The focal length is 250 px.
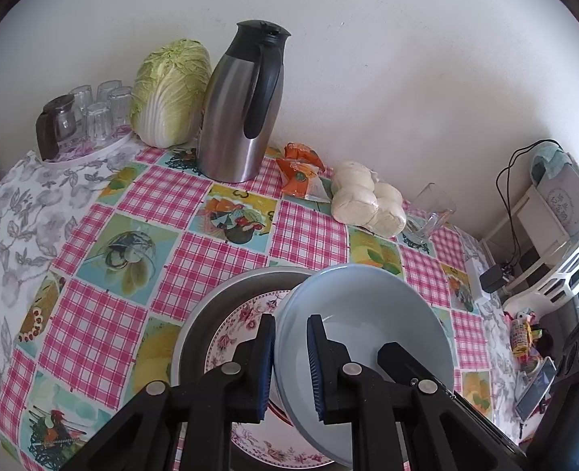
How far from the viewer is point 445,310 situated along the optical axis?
1.278ft

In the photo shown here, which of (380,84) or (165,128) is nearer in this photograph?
(165,128)

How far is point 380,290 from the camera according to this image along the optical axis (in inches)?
5.94

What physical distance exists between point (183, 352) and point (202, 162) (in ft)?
1.044

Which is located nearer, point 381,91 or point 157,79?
point 157,79

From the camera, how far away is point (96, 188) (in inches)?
12.41

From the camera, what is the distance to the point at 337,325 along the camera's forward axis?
152 millimetres

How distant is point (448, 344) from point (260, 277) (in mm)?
187

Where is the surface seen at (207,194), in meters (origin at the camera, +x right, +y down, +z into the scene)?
(-0.132, -0.067, 0.381)

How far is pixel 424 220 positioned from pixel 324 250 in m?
0.221

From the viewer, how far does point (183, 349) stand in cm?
18.2

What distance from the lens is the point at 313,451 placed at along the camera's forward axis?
0.529 ft

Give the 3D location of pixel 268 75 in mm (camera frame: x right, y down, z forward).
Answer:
(-24, -192, 251)

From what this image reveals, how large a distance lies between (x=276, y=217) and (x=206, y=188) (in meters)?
0.127

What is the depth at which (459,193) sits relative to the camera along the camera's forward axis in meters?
0.589

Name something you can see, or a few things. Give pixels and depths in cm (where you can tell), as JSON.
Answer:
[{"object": "worktop", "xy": [95, 327], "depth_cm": 20.1}, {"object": "pale blue bowl", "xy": [369, 327], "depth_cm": 15.4}, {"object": "steel thermos jug", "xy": [240, 113]}]

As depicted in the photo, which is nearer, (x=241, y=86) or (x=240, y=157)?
(x=241, y=86)

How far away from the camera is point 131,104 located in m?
0.332
